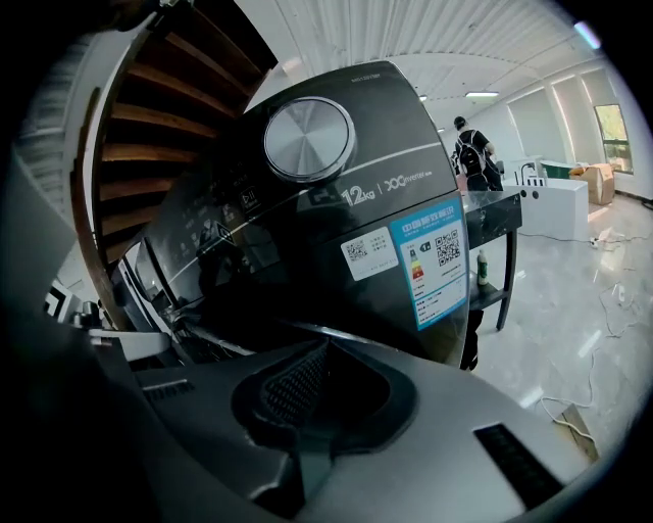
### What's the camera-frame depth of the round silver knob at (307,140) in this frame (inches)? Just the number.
3

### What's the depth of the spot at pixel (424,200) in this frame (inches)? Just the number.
4

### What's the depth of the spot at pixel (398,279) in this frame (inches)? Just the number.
5

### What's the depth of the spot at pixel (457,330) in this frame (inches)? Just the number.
6

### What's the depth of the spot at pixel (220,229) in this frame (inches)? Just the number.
5

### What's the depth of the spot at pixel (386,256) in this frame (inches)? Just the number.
5

